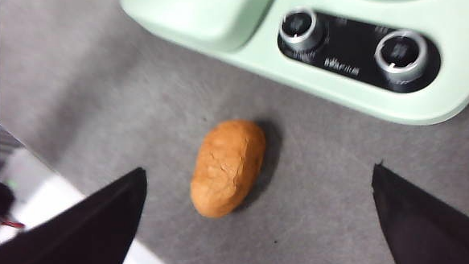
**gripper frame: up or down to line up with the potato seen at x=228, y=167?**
down

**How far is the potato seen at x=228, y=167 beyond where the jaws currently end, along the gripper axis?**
16.6 cm

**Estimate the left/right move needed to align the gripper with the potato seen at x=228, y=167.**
left 2.7 cm

